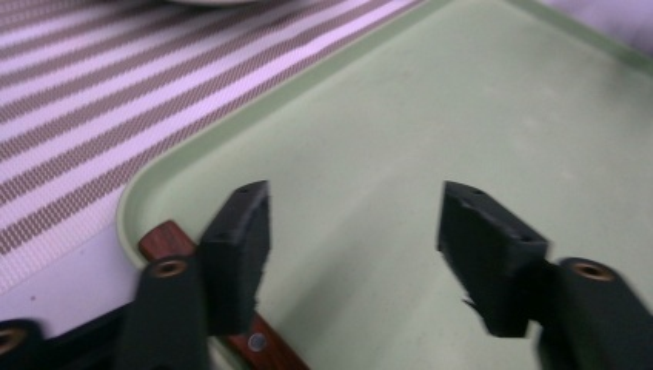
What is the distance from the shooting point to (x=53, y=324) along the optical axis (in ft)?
0.405

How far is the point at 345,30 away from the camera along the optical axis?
25.3 cm

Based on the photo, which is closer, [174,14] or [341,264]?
[341,264]

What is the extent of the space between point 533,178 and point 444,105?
7.0 cm

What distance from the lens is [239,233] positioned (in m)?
0.073

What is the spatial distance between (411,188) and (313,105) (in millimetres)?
76

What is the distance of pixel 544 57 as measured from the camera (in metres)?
0.275

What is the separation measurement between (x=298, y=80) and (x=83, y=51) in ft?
0.425

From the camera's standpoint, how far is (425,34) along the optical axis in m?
0.263

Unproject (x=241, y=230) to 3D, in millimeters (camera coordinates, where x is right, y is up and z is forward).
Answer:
(-19, -10, 74)

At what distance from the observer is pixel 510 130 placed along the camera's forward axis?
8.61 inches

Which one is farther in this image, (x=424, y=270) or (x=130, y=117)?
(x=130, y=117)

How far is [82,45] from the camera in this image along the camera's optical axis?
0.201 metres

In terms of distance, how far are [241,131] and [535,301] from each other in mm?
151

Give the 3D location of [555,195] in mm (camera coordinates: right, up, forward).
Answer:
(134, -6, 194)

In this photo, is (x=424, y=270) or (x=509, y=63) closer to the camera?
(x=424, y=270)

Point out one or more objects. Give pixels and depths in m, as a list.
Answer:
- reddish-brown riveted wooden handle (254, 341): 0.120 m

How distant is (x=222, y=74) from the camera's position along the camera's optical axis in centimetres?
20.7
